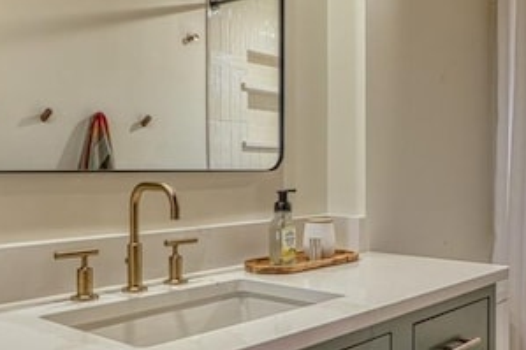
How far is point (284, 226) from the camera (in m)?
1.56
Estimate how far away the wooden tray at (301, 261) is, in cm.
157.3
